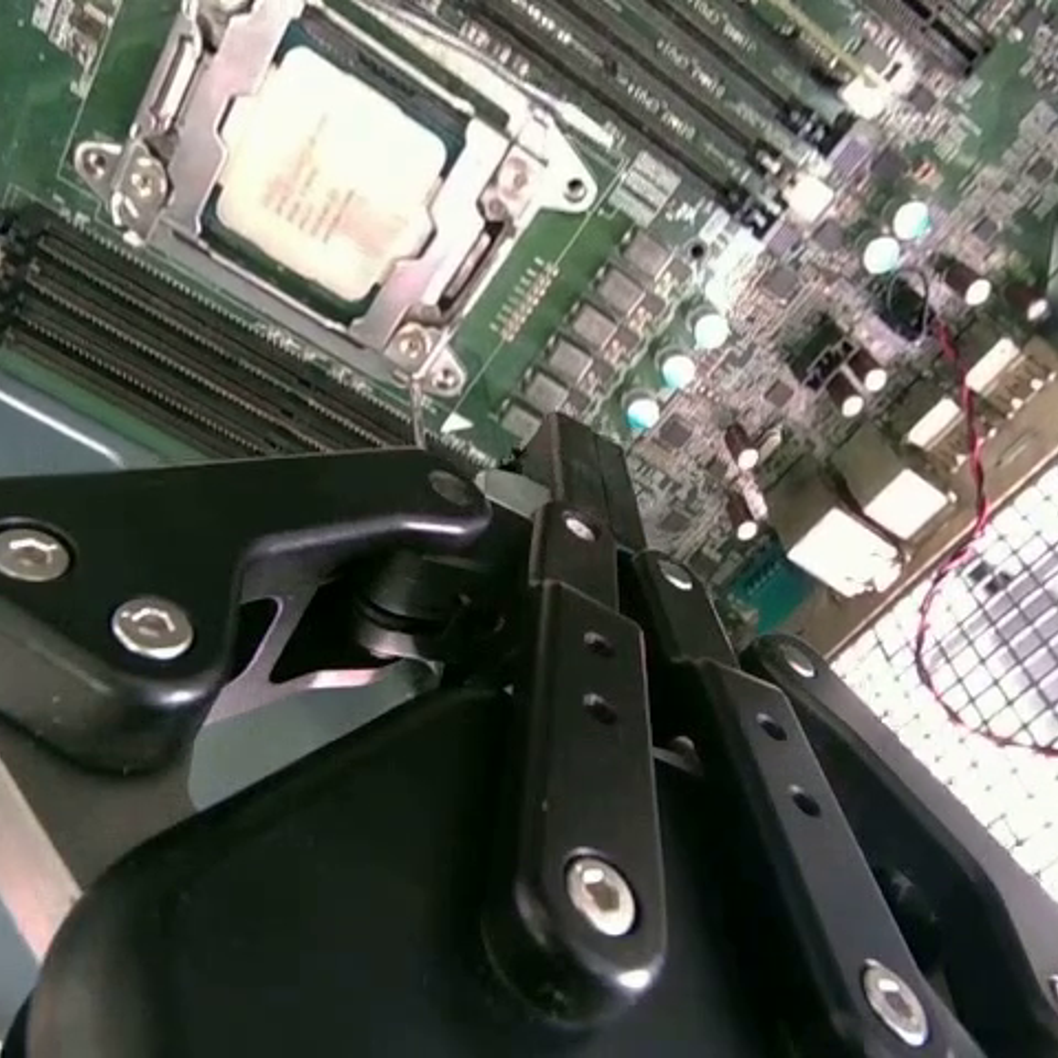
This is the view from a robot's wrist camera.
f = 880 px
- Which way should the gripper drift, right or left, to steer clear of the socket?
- right
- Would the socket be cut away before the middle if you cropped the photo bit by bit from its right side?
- no
